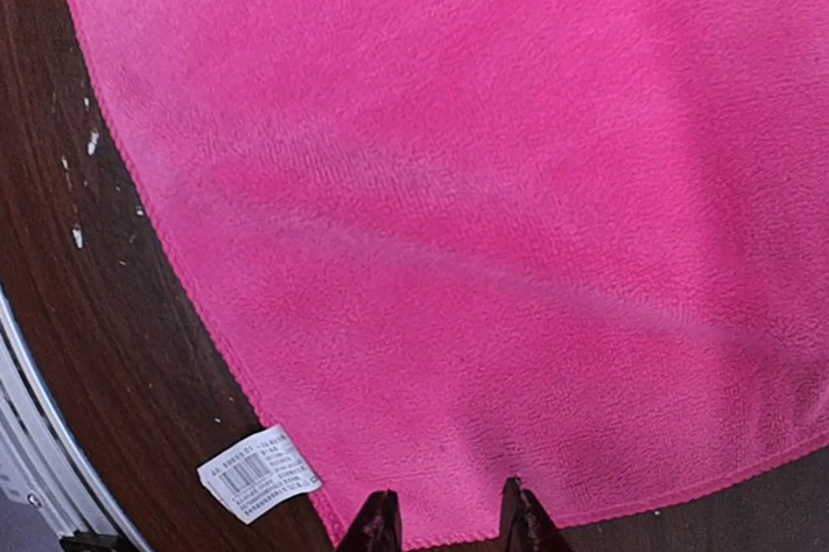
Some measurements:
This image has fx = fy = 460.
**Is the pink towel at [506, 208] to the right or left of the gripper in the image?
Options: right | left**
right

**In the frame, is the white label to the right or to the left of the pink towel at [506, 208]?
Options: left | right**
left

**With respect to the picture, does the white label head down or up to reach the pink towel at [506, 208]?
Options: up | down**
up

